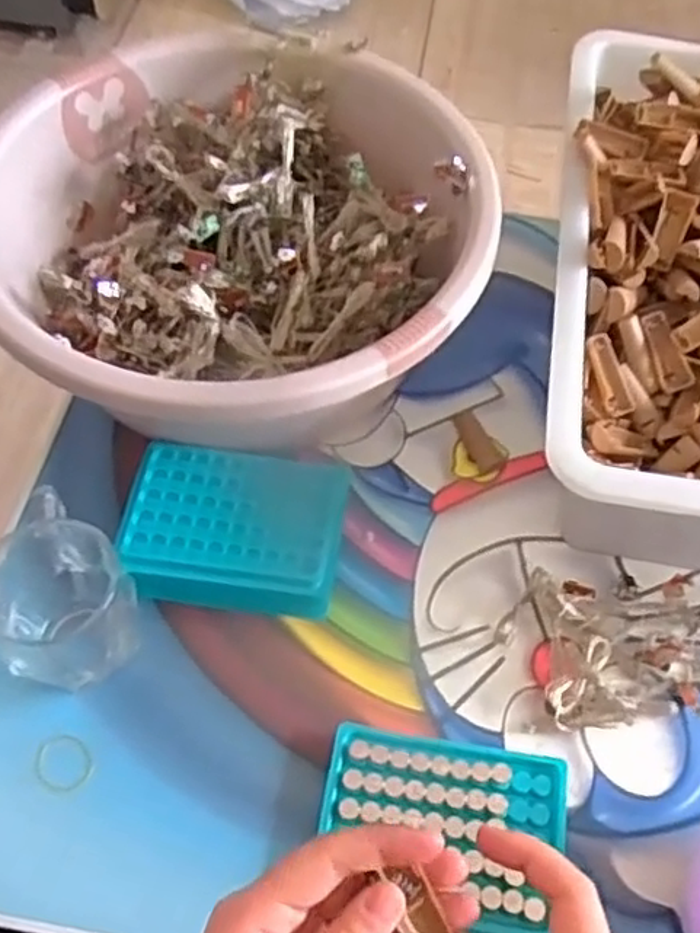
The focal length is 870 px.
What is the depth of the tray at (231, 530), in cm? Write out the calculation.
Edge pixels: (121, 517), (340, 545)
Real span ≈ 13.8 cm
Span in pixels = √((340 − 121)² + (545 − 517)²) = 221 px
Depth = focal length × real span / span in pixels = 870 × 13.8 / 221 = 54.3 cm
